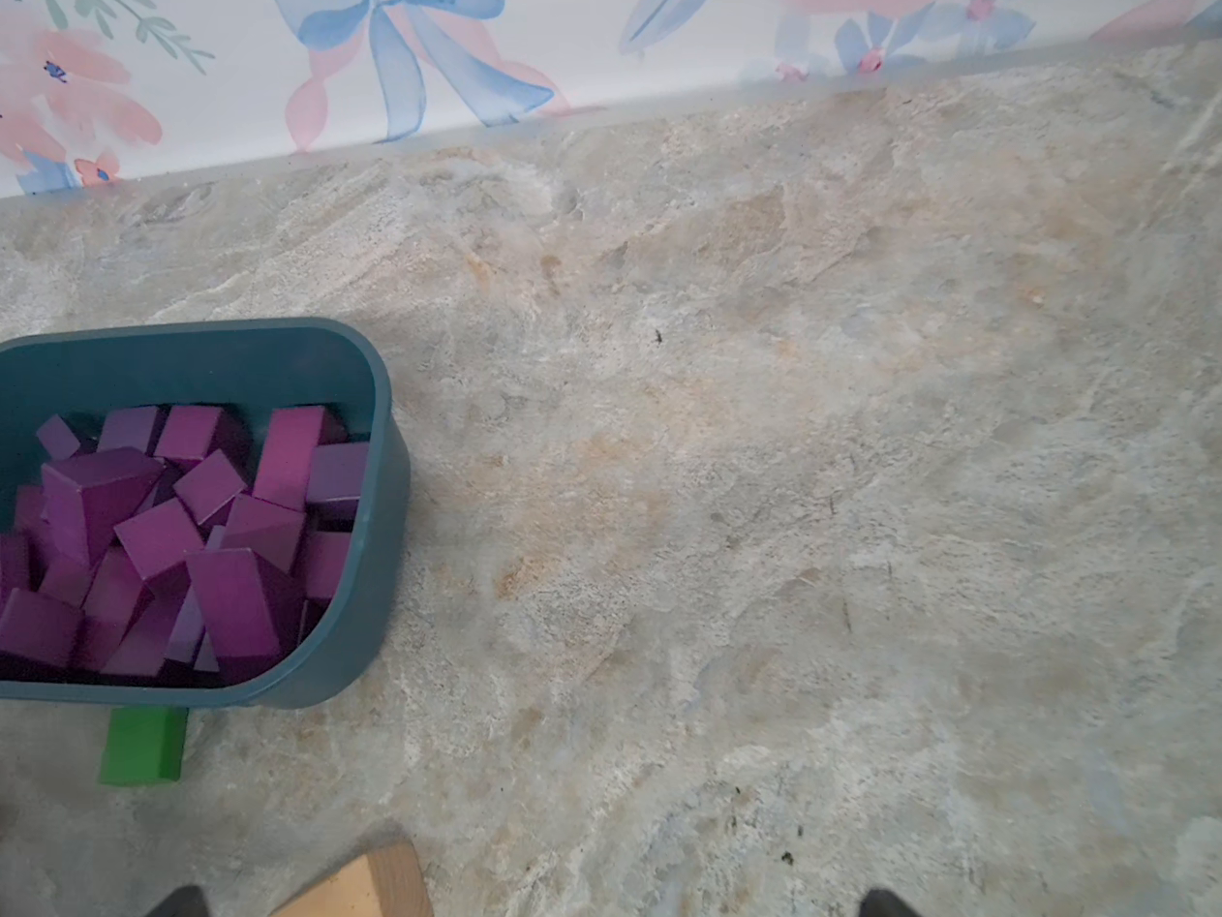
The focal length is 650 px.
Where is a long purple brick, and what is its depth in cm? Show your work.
Position in the image: (340, 462)
Opposite edges: (330, 518), (342, 445)
Span in the image = √((342 − 330)² + (518 − 445)²) = 74 px
Real span ≈ 3.3 cm
Depth = focal length × real span ÷ span in the image = 650 × 3.3 ÷ 74 = 29.0 cm
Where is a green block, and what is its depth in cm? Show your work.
Position in the image: (146, 736)
Opposite edges: (106, 741), (182, 751)
Span in the image = √((182 − 106)² + (751 − 741)²) = 77 px
Real span ≈ 3.4 cm
Depth = focal length × real span ÷ span in the image = 650 × 3.4 ÷ 77 = 28.7 cm
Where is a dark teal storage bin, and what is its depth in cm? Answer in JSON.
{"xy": [262, 365], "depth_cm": 31.2}
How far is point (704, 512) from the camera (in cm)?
31.3
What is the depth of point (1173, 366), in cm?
30.7
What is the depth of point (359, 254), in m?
0.426
